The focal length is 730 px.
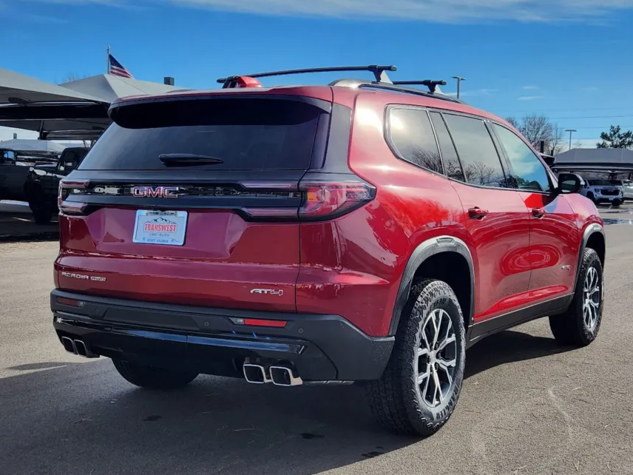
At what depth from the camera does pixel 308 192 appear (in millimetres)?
3302

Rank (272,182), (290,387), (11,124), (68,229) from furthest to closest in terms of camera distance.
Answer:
(11,124) → (290,387) → (68,229) → (272,182)

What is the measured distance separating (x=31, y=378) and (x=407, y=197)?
291cm

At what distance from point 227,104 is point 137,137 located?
564 millimetres

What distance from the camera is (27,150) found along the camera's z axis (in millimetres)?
46355

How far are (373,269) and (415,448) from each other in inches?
39.9

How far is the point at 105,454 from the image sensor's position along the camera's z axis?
359cm

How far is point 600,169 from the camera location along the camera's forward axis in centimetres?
5843

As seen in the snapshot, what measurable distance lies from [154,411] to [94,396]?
493mm

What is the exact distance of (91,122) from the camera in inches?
899

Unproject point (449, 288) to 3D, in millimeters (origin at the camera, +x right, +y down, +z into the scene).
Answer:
(728, 278, 4017)

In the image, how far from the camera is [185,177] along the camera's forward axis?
350cm

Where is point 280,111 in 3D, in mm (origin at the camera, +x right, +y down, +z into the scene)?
(-174, -612, 3557)

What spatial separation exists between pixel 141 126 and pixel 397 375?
1.87 meters

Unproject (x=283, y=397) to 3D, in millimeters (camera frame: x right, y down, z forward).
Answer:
(-208, 1010, 4630)

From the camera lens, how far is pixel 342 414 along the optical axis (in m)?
4.30

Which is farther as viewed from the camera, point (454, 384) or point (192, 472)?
point (454, 384)

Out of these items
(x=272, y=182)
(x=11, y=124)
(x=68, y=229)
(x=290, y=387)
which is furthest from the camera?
(x=11, y=124)

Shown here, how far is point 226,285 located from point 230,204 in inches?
14.6

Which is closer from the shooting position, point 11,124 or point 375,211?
point 375,211

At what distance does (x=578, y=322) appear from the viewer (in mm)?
5898

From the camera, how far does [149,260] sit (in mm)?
3555
